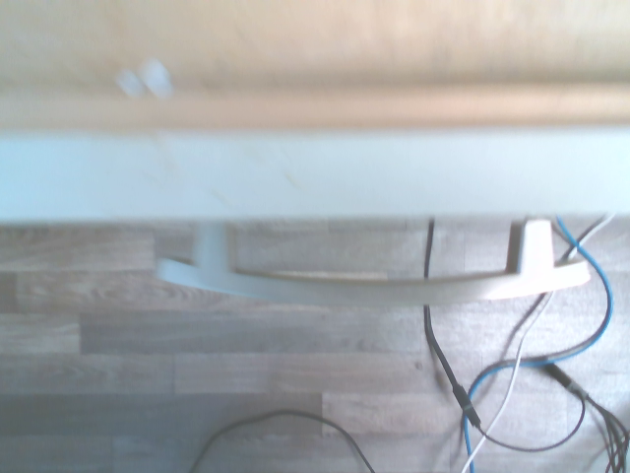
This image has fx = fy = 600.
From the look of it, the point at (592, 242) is 95.2 cm from the camera.
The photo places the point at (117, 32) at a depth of 23.7 cm.
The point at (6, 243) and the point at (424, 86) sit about 88.3 cm from each other.
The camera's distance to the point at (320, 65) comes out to 24.0 cm.
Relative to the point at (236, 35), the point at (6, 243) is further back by 70.7 cm.
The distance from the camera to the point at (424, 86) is 24.2 cm.
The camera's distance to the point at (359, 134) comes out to 13.3 cm.
